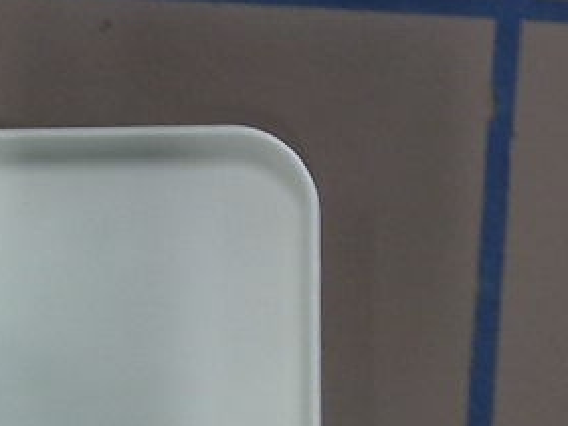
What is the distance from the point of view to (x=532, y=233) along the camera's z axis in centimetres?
36.9

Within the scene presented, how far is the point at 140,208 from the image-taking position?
0.356m

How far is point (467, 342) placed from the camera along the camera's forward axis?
0.365m

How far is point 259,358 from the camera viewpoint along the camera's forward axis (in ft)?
1.171

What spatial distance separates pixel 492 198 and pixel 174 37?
0.448ft

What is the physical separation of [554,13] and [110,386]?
0.731ft

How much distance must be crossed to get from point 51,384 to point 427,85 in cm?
18.4

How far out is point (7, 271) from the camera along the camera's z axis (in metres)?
0.351

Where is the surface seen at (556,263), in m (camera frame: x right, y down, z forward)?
(0.103, 0.019, 0.369)

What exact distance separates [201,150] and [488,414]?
14.8 cm

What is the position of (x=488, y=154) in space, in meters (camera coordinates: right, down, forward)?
(0.077, -0.022, 0.368)

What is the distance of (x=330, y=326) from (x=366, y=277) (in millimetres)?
23

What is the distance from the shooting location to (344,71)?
0.365 meters

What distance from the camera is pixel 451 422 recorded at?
364 mm

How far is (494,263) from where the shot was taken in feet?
1.204

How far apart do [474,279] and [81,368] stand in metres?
0.154

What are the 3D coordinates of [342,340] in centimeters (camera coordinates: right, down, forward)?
(2.2, 4.9, 36.1)

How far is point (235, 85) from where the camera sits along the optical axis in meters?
0.360
